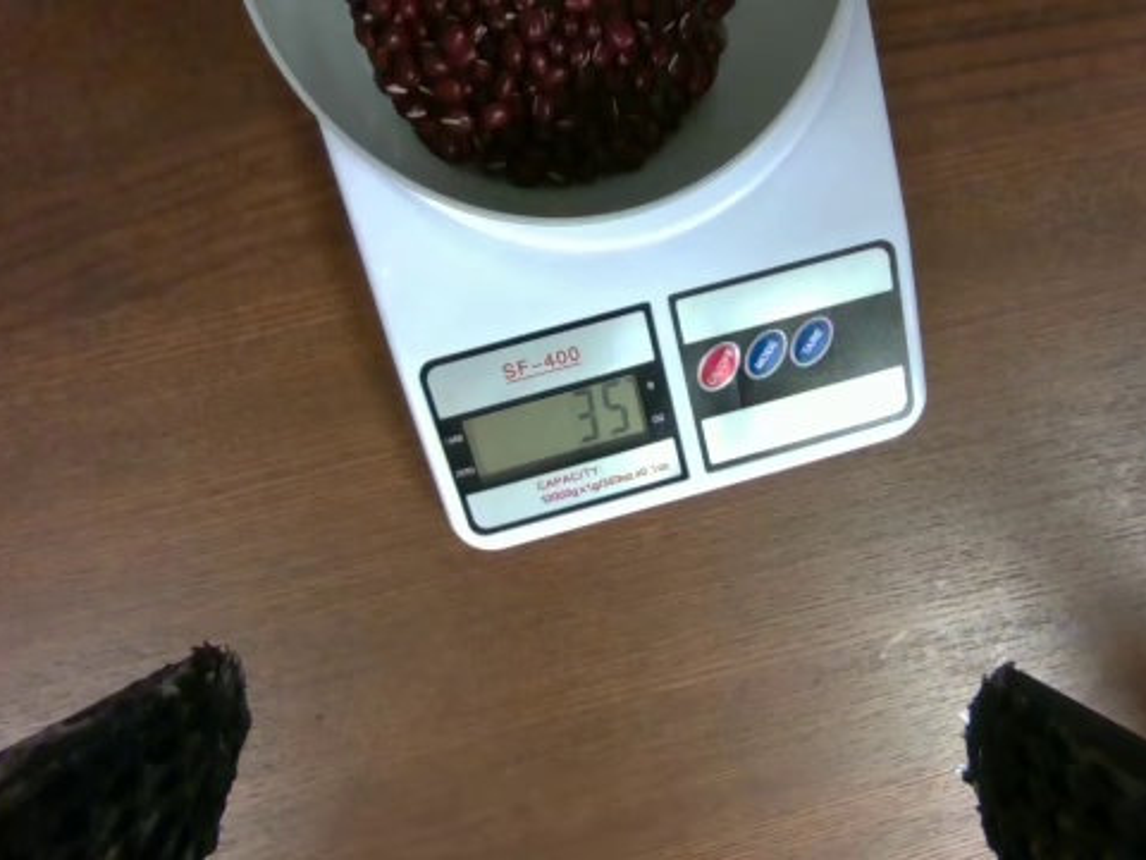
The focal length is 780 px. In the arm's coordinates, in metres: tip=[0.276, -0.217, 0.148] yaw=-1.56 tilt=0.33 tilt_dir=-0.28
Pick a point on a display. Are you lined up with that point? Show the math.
Display: pixel (581, 419)
Going straight down, the gripper lands at: (572, 478)
Offset right in the image ≈ 0.002 m
Offset up in the image ≈ 0.018 m
Image right, in the arm's axes = (cos(yaw), sin(yaw)) = (cos(-1.56), sin(-1.56)) = (0.011, -1.000)
Image up, in the arm's axes = (-sin(yaw), cos(yaw)) = (1.000, 0.011)
Move = offset right * image right + offset up * image up = 0.002 * (0.011, -1.000) + 0.018 * (1.000, 0.011) = (0.018, -0.002) m
Goal = tip + move = (0.276, -0.217) + (0.018, -0.002) = (0.294, -0.219) m
Length of the move = sqrt(0.018^2 + (-0.002)^2) = 0.018 m
Lined up (within 0.02 m)? 0.018 < 0.02, so yes
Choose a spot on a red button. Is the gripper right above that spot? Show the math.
Red button: pixel (724, 359)
Going straight down, the gripper lands at: (572, 478)
Offset right in the image ≈ 0.044 m
Offset up in the image ≈ 0.037 m
Image right, in the arm's axes = (cos(yaw), sin(yaw)) = (cos(-1.56), sin(-1.56)) = (0.011, -1.000)
Image up, in the arm's axes = (-sin(yaw), cos(yaw)) = (1.000, 0.011)
Move = offset right * image right + offset up * image up = 0.044 * (0.011, -1.000) + 0.037 * (1.000, 0.011) = (0.037, -0.044) m
Goal = tip + move = (0.276, -0.217) + (0.037, -0.044) = (0.313, -0.261) m
Length of the move = sqrt(0.037^2 + (-0.044)^2) = 0.057 m
Lined up (within 0.02 m)? 0.057 >= 0.02, so no
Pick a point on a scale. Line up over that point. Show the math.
Scale: pixel (660, 354)
Going straight down, the gripper lands at: (572, 478)
Offset right in the image ≈ 0.025 m
Offset up in the image ≈ 0.038 m
Image right, in the arm's axes = (cos(yaw), sin(yaw)) = (cos(-1.56), sin(-1.56)) = (0.011, -1.000)
Image up, in the arm's axes = (-sin(yaw), cos(yaw)) = (1.000, 0.011)
Move = offset right * image right + offset up * image up = 0.025 * (0.011, -1.000) + 0.038 * (1.000, 0.011) = (0.038, -0.025) m
Goal = tip + move = (0.276, -0.217) + (0.038, -0.025) = (0.314, -0.242) m
Length of the move = sqrt(0.038^2 + (-0.025)^2) = 0.045 m
Lined up already (within 0.02 m)? 0.045 >= 0.02, so no
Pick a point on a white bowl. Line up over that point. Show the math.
White bowl: pixel (746, 123)
Going straight down, the gripper lands at: (572, 478)
Offset right in the image ≈ 0.035 m
Offset up in the image ≈ 0.090 m
Image right, in the arm's axes = (cos(yaw), sin(yaw)) = (cos(-1.56), sin(-1.56)) = (0.011, -1.000)
Image up, in the arm's axes = (-sin(yaw), cos(yaw)) = (1.000, 0.011)
Move = offset right * image right + offset up * image up = 0.035 * (0.011, -1.000) + 0.090 * (1.000, 0.011) = (0.090, -0.034) m
Goal = tip + move = (0.276, -0.217) + (0.090, -0.034) = (0.366, -0.251) m
Length of the move = sqrt(0.090^2 + (-0.034)^2) = 0.096 m
Lined up already (within 0.02 m)? 0.096 >= 0.02, so no
